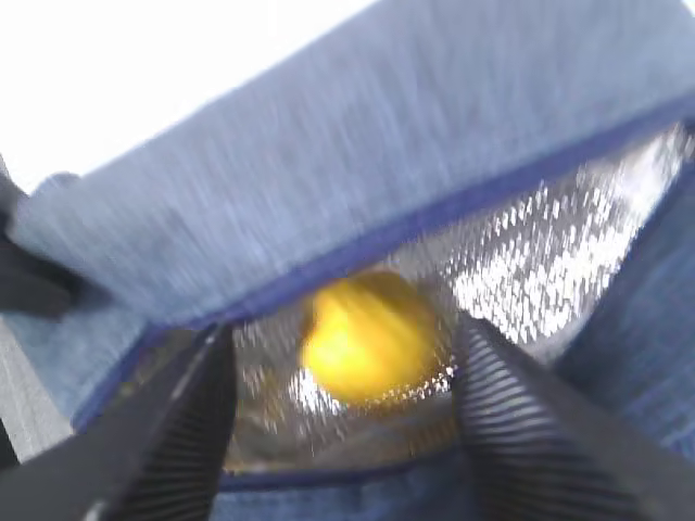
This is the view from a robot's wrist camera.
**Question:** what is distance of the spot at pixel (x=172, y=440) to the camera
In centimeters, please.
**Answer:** Estimated at 7.9 cm.

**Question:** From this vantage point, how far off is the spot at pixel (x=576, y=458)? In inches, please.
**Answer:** Roughly 2.9 in from the viewpoint.

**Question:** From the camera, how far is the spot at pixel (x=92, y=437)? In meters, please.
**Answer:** Its depth is about 0.075 m.

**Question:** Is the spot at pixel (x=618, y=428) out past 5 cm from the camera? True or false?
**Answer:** true

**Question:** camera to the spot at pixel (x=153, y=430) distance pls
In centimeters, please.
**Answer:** Approximately 7.7 cm.

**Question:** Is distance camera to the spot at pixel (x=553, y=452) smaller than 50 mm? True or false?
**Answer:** false

